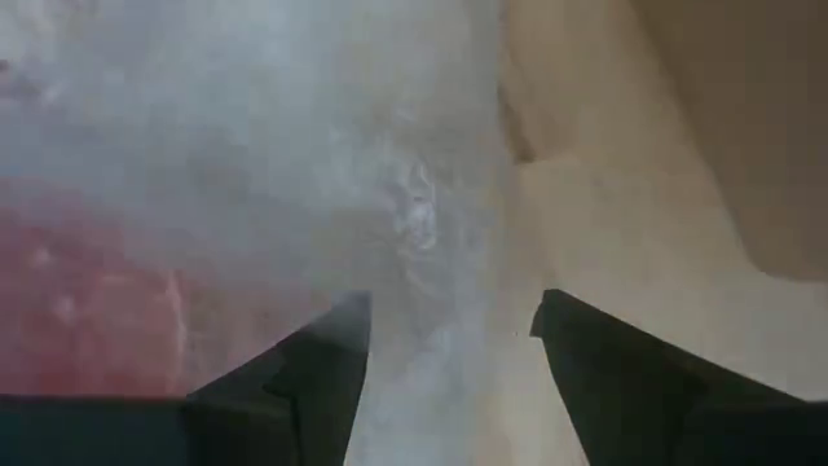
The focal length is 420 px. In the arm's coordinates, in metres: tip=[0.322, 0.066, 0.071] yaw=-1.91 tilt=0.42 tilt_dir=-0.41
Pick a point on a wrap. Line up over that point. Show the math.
Wrap: pixel (260, 155)
Going straight down, the gripper lands at: (433, 287)
Error right in the image ≈ -0.076 m
Error up in the image ≈ 0.057 m
Image right, in the arm's axes = (cos(yaw), sin(yaw)) = (cos(-1.91), sin(-1.91)) = (-0.333, -0.943)
Image up, in the arm's axes = (-sin(yaw), cos(yaw)) = (0.943, -0.333)
Move = error right × image right + error up × image up = -0.076 × (-0.333, -0.943) + 0.057 × (0.943, -0.333) = (0.079, 0.053) m
Target = tip + move = (0.322, 0.066) + (0.079, 0.053) = (0.401, 0.119) m
Distance to move = √(0.079² + 0.053²) = 0.095 m
Lined up to begin with (within 0.02 m)? 0.095 ≥ 0.02, so no
